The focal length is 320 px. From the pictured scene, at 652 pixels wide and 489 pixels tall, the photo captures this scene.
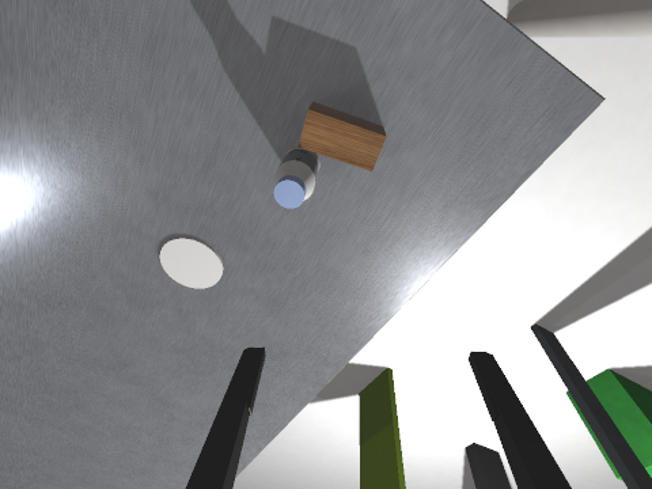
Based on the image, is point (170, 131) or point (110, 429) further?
point (110, 429)

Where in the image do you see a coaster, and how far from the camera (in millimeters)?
[192,262], 479 millimeters

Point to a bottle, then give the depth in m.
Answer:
(295, 177), 0.311 m

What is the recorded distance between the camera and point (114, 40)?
33.1 cm

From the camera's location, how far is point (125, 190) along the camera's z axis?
0.426 meters

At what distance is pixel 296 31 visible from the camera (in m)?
0.314

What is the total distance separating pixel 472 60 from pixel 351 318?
0.384m

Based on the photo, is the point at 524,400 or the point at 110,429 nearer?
the point at 110,429

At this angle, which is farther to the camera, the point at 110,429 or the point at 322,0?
the point at 110,429

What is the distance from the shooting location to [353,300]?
50.2 cm

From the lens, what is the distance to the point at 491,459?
2151 millimetres

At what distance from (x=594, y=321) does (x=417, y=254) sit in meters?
1.630

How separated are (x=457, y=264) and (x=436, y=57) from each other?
47.74 inches

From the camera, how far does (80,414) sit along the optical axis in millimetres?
762

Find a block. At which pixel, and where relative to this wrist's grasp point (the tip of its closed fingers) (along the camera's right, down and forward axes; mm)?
(342, 136), offset (1, -155, 190)

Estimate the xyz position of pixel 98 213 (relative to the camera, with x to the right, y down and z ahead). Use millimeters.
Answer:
(-313, -43, 450)

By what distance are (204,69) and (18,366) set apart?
0.740m

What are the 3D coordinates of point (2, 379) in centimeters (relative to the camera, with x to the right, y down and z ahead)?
(-69.3, 29.0, 70.2)

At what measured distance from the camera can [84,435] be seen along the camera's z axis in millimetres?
818

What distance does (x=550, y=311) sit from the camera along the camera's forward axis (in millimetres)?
1505
